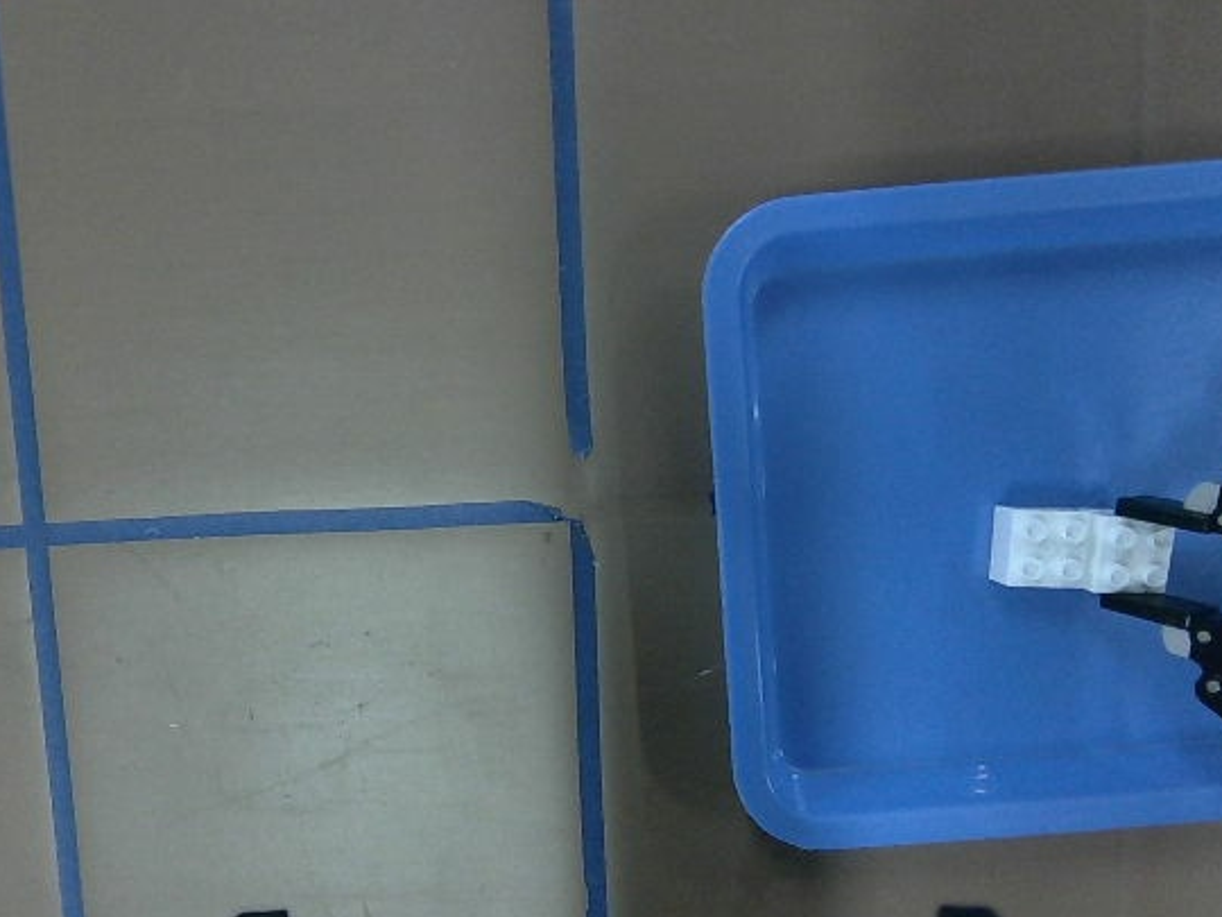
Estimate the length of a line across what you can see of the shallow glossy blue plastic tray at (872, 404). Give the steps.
True size ≈ 26.7 cm
Edge pixels: (974, 181), (1018, 836)
Size in pixels = √((1018 - 974)² + (836 - 181)²) = 656 px
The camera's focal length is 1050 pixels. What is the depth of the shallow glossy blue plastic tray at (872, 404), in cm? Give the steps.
Distance from the camera = focal length · true size / size in pixels = 1050 · 26.7 / 656 = 42.7 cm
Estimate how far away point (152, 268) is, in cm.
44.7
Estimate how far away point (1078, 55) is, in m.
0.43
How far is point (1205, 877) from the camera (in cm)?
46.6
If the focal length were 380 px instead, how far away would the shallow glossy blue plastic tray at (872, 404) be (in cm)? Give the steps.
Distance from the camera = focal length · true size / size in pixels = 380 · 26.7 / 656 = 15.5 cm
